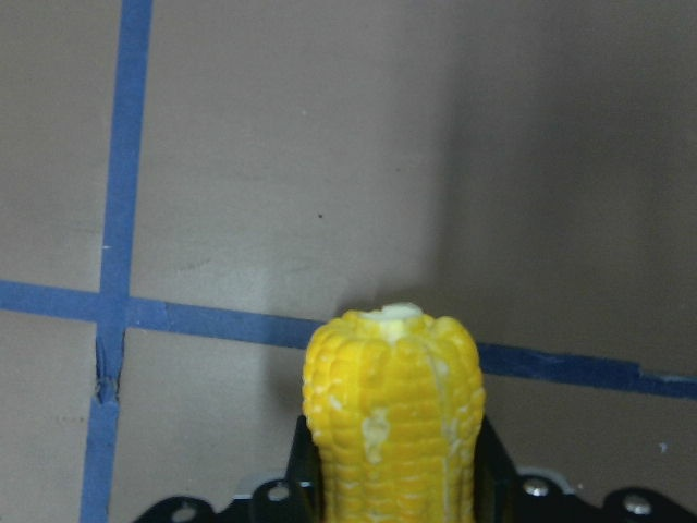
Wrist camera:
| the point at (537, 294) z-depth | 17.4 cm. |
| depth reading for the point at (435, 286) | 17.5 cm. |
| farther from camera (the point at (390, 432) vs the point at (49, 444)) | The point at (49, 444). |
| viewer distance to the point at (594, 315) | 17.4 cm. |
